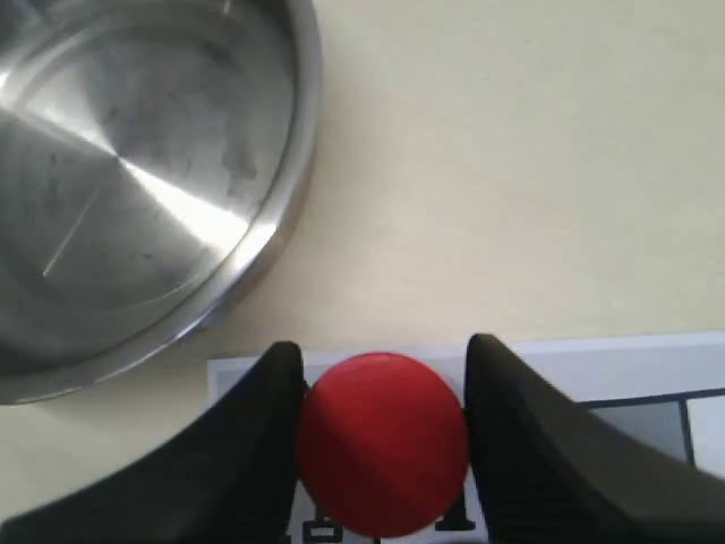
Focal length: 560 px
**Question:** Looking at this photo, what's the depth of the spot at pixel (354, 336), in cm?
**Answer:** ~18.8 centimetres

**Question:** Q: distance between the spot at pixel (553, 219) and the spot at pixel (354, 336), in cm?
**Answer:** ~7.7 centimetres

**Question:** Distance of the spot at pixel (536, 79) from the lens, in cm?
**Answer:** ~19.8 centimetres

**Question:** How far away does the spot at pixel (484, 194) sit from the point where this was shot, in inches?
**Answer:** ~7.6 inches

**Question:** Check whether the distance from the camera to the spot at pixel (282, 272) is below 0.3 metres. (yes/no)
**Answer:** yes

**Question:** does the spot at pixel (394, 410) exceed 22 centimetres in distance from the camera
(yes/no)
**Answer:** no

